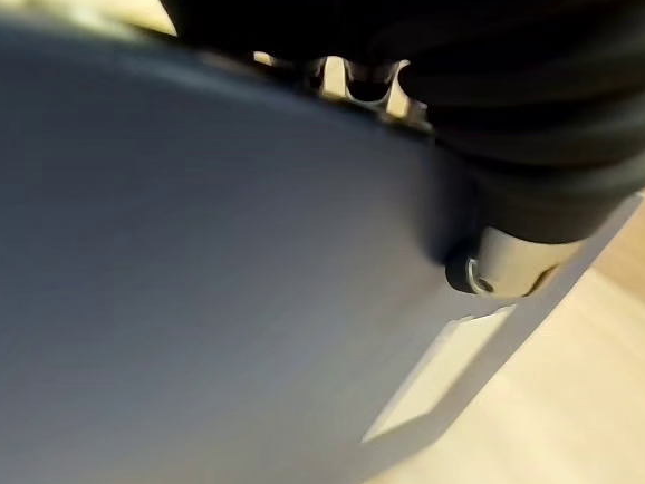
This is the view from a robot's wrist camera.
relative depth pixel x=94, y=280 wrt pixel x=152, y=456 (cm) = -3
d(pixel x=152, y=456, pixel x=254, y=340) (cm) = 4
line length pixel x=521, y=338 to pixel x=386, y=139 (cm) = 16
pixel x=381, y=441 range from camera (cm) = 17
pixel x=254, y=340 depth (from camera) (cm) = 8
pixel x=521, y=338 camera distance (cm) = 18
